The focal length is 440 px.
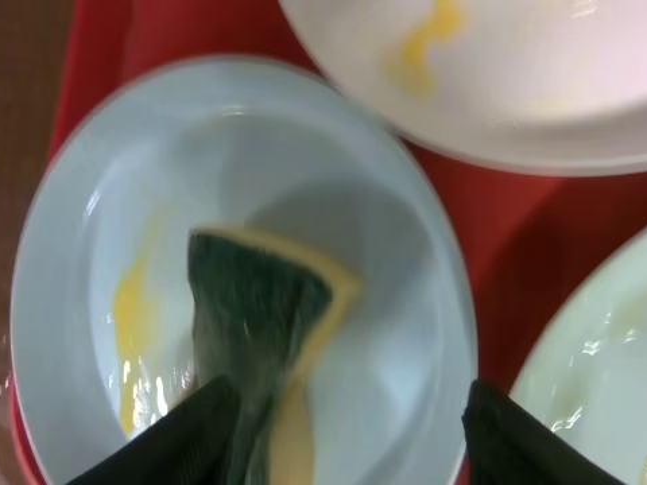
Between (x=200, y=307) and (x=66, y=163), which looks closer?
(x=200, y=307)

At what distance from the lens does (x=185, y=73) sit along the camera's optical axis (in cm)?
16.0

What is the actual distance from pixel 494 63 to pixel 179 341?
0.508ft

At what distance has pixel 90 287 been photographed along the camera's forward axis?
0.666 feet

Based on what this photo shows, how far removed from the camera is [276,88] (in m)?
0.154

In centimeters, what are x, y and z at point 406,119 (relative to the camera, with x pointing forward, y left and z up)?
(13.3, -2.6, 3.8)

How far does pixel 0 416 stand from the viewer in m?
0.234

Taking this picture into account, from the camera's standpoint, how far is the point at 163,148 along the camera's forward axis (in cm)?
18.3

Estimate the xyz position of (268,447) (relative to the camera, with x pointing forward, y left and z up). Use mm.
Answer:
(133, 16, -62)

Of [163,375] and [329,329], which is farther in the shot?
[163,375]

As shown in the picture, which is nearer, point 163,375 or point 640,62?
point 640,62

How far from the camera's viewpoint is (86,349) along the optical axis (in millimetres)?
202

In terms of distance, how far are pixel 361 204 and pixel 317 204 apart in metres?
0.017

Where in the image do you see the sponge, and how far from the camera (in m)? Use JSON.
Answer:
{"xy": [258, 310], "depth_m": 0.129}

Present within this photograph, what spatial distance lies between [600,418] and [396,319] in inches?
2.50

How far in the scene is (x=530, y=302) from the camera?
0.417ft

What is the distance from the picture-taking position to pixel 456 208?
0.137m
